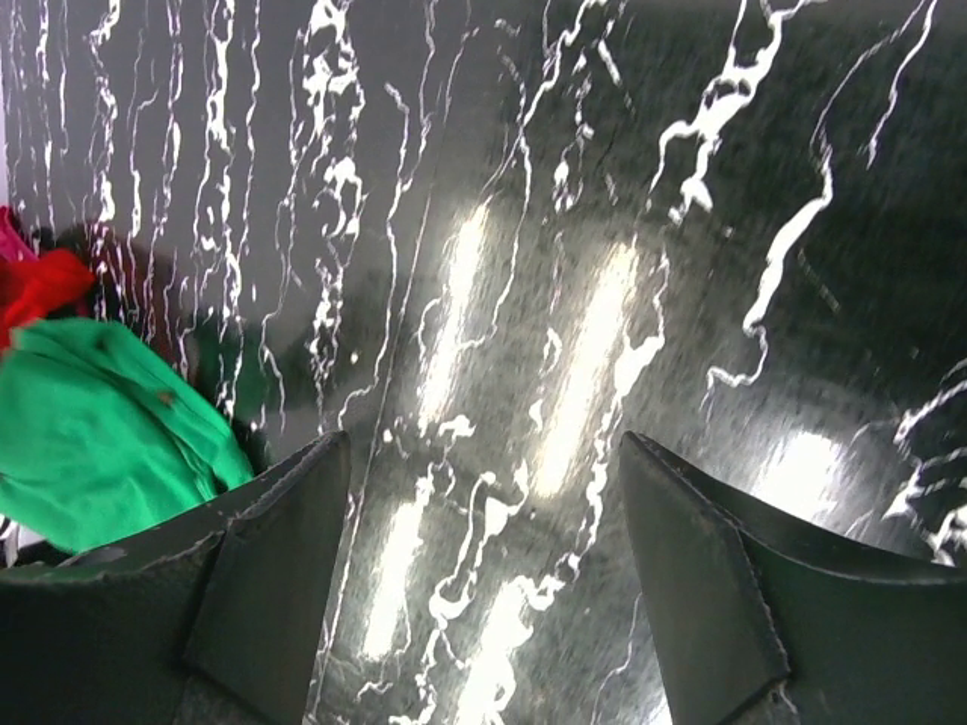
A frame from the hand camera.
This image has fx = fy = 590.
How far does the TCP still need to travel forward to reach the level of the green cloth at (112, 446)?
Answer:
6.5 inches.
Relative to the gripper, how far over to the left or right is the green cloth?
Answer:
Left: 11.4 inches.
